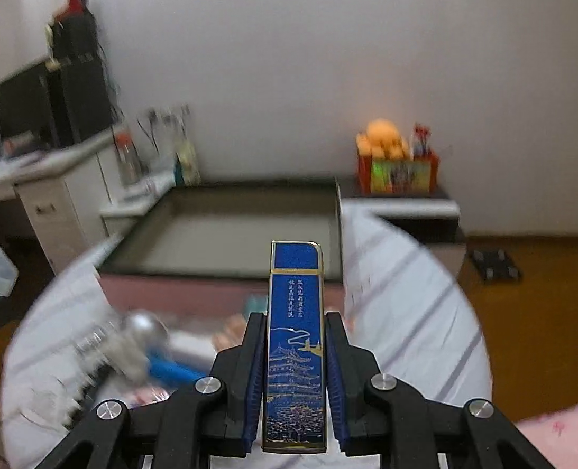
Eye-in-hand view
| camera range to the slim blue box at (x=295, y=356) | 10 cm |
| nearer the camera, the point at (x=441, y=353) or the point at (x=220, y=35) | the point at (x=441, y=353) |
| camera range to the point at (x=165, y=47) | 121 cm |
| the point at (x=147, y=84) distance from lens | 130 cm |
